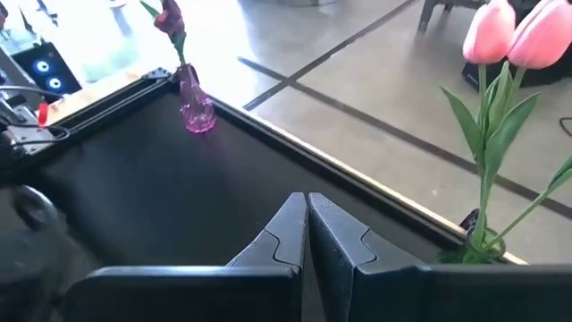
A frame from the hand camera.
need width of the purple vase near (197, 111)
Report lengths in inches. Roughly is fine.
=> Close to 2 inches.
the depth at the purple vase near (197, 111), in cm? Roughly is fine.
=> The purple vase near (197, 111) sits about 59 centimetres away.
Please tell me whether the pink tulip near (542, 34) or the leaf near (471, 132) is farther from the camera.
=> It's the leaf.
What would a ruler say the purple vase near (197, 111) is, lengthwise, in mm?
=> Roughly 139 millimetres at its longest.
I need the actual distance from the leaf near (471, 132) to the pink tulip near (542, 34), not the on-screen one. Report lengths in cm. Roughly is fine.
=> My estimate is 10 centimetres.
